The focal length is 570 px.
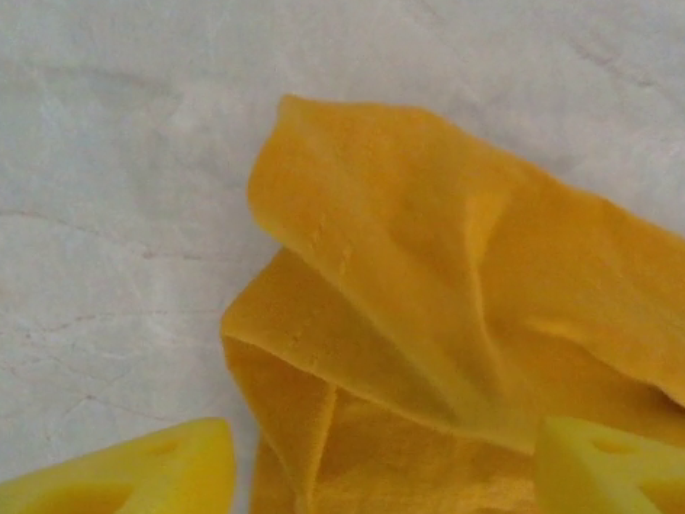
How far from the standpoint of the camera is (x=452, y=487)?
13.9 centimetres

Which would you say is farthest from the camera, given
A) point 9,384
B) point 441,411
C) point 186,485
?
point 9,384

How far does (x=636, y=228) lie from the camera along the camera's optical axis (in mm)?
133

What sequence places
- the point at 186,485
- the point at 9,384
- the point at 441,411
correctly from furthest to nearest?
the point at 9,384, the point at 441,411, the point at 186,485

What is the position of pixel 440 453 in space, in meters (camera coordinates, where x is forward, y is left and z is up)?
(0.139, -0.024, -0.048)

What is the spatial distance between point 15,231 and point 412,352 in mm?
100

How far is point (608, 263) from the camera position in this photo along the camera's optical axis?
13.0cm

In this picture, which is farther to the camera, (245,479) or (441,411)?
(245,479)

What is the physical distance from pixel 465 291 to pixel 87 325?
9.1 centimetres

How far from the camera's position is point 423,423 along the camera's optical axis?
0.128 meters

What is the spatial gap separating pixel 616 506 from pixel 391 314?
6.2 centimetres

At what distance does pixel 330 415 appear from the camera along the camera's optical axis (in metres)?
0.139

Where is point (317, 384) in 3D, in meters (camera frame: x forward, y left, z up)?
(0.137, 0.006, -0.030)

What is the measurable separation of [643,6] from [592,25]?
1.4 cm

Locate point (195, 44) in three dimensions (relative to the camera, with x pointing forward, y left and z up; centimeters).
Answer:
(13.7, 3.5, 5.1)

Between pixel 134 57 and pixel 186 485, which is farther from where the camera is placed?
pixel 134 57

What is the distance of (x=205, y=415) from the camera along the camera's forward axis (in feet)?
0.471

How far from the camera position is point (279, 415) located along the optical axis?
0.137 m

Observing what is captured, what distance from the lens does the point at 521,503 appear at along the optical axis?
0.139 meters

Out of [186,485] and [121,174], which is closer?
[186,485]

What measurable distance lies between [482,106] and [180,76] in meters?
0.073

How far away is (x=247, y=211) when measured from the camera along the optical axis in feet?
0.458

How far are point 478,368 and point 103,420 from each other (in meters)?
0.092
